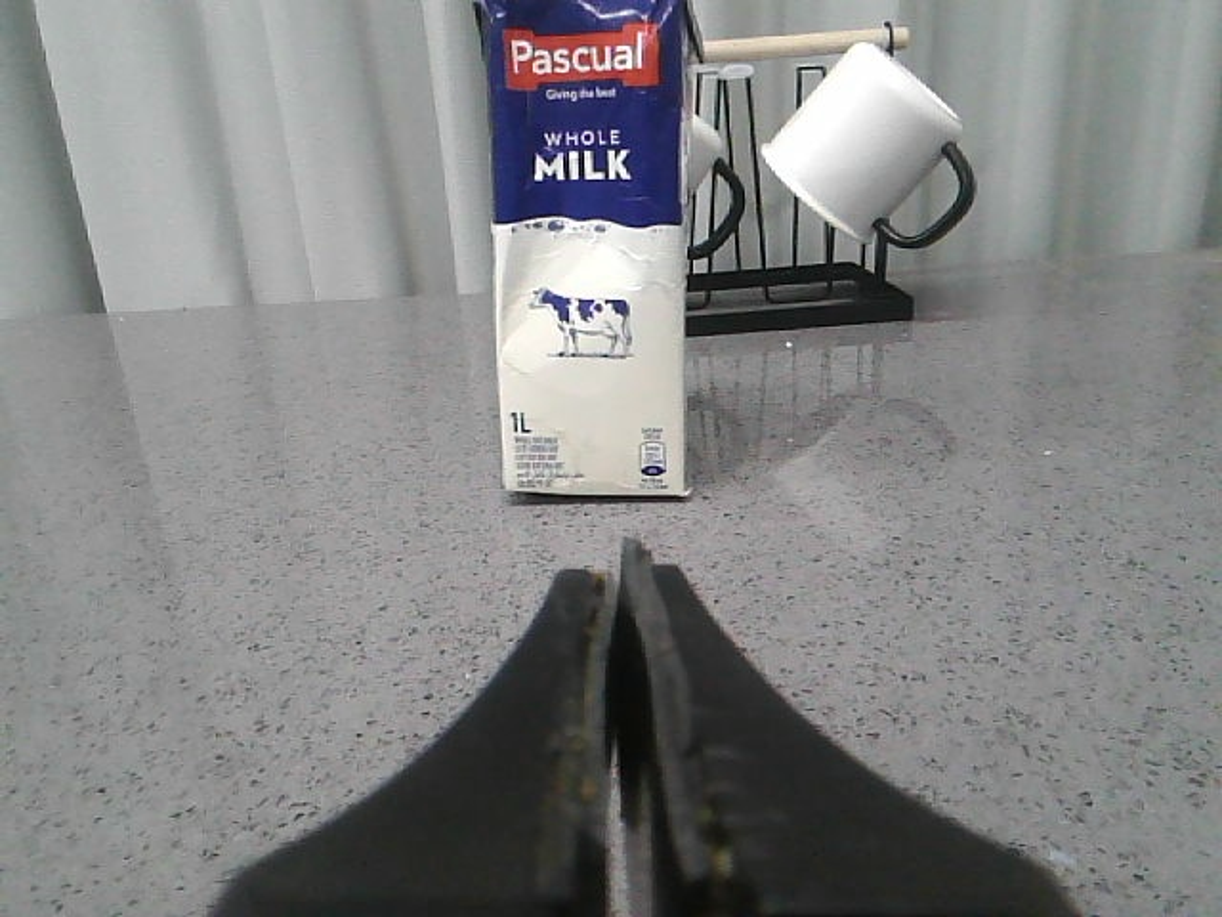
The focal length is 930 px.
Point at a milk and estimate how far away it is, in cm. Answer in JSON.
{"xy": [590, 251], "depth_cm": 34.7}
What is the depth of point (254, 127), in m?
0.746
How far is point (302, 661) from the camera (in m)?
0.291
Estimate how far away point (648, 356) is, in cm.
35.6
